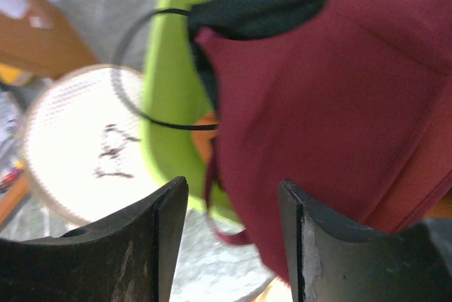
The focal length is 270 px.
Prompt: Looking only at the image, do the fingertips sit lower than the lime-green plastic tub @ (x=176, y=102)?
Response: Yes

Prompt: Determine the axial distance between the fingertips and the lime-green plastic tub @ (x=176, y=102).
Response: 10.6 cm

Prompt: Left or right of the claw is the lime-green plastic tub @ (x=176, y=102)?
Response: Left

